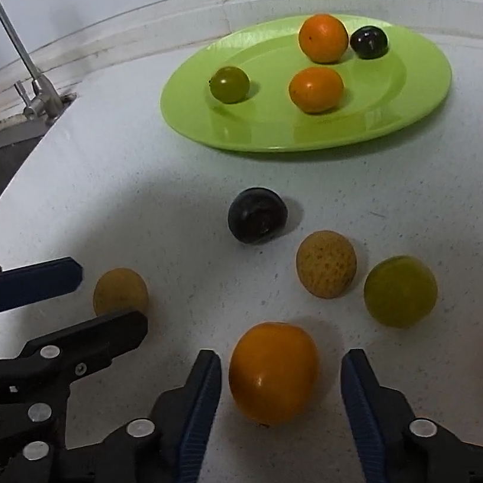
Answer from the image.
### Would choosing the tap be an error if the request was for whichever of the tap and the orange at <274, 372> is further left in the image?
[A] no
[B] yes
A

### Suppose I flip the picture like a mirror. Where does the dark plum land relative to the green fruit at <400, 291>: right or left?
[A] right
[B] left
A

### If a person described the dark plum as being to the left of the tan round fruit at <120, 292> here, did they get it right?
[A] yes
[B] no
B

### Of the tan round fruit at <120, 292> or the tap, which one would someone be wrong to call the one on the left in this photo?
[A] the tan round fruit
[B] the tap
A

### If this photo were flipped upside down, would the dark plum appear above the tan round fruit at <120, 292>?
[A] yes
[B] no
B

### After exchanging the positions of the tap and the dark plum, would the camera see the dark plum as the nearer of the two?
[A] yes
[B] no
B

